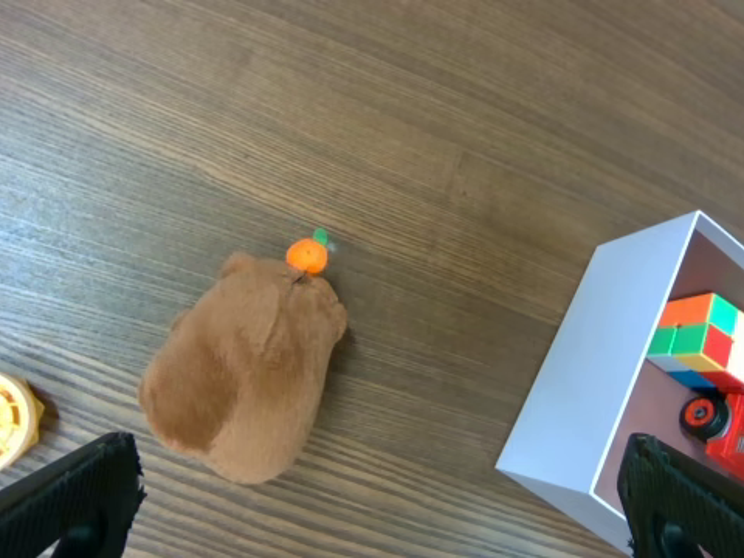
Question: If a perception system reported the brown plush's side relative to the gripper in the camera view with left and right swapped by a bug, which side would it report, left or right?
Answer: right

Question: Would turning the camera left reduce the error in centring the brown plush?
Answer: yes

